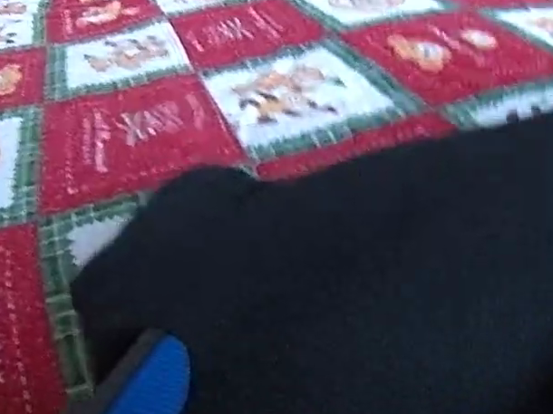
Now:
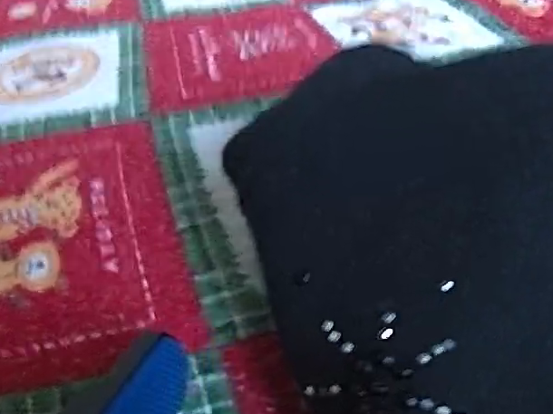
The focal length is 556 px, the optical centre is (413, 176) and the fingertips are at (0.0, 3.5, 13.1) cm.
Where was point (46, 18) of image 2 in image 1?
out of view
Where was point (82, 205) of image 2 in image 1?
out of view
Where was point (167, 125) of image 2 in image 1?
[51, 228]
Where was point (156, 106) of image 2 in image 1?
[43, 206]
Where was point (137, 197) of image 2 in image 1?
[21, 306]
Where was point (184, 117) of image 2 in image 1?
[67, 219]
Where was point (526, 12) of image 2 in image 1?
[424, 65]
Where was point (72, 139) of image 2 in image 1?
out of view
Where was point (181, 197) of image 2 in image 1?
[59, 306]
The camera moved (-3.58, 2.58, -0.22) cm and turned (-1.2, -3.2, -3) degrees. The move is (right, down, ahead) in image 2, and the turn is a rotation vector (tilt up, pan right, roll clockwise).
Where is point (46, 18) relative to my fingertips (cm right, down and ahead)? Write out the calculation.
In image 1: out of view, so can't triangulate
Depth by eye ≈ 23.5 cm
Right of the camera ≈ -19.1 cm
Down from the camera ≈ -8.3 cm
From the fingertips = (right, down, depth) - fingertips = (-19.1, -8.3, 23.5) - (0.0, 3.5, 13.1) = (-19.1, -11.8, 10.4) cm
Is that point where the fingertips would close? no
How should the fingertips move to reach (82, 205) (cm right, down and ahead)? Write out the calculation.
In image 1: out of view, so can't triangulate
Depth by eye ≈ 14.1 cm
Right of the camera ≈ -9.7 cm
Down from the camera ≈ 0.8 cm
From the fingertips = (right, down, depth) - fingertips = (-9.7, 0.8, 14.1) - (0.0, 3.5, 13.1) = (-9.7, -2.7, 1.0) cm
Is that point where the fingertips would close? no
